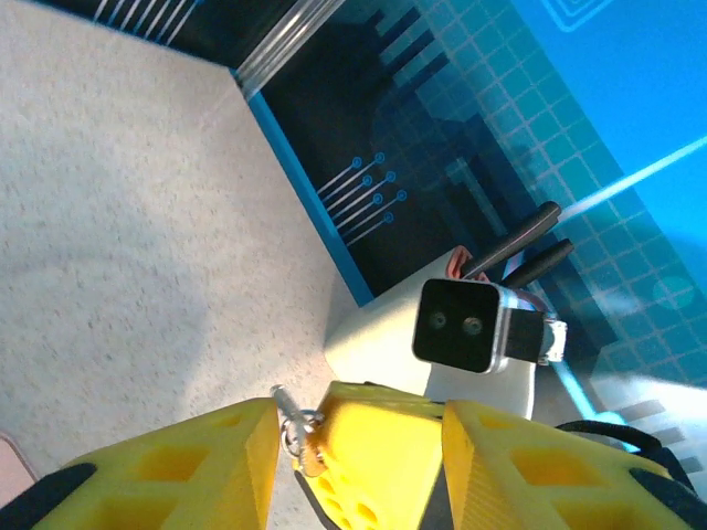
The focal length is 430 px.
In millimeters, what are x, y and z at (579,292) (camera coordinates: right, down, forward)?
(317, 39, 599)

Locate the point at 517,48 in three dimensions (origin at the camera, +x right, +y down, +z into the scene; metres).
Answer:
(0.227, -0.299, 0.589)

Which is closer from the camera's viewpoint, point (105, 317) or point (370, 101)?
point (105, 317)

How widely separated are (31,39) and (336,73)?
0.425 metres

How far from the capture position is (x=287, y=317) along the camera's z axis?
54.5cm

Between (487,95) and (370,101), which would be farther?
(370,101)

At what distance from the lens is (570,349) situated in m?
0.616

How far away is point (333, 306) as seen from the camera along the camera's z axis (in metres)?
0.634

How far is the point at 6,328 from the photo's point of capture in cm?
30.9

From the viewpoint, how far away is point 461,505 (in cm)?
7.8

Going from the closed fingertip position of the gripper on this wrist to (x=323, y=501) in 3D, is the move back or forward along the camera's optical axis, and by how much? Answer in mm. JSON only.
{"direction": "forward", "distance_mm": 46}

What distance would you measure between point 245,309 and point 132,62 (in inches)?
14.30

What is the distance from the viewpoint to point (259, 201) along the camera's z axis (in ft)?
2.040

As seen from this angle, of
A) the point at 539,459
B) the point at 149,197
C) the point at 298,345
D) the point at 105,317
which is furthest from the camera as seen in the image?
the point at 298,345

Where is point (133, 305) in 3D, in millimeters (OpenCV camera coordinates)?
(-203, 38, 393)

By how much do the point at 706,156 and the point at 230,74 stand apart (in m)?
0.703

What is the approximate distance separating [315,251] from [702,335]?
531 mm

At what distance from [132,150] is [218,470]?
19.95 inches

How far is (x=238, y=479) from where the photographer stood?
0.212 ft

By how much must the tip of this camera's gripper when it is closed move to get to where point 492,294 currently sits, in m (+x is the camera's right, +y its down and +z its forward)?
(0.061, -0.021, 0.099)

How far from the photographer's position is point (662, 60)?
516 mm

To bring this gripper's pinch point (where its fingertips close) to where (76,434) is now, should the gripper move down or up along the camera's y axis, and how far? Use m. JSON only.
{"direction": "down", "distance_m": 0.090}

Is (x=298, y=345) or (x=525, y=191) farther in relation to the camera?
(x=525, y=191)

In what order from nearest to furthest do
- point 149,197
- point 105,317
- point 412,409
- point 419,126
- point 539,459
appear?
1. point 539,459
2. point 412,409
3. point 105,317
4. point 149,197
5. point 419,126

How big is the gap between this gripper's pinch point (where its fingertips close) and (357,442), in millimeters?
34

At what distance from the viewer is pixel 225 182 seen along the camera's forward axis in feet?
1.915

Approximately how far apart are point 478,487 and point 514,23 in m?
0.667
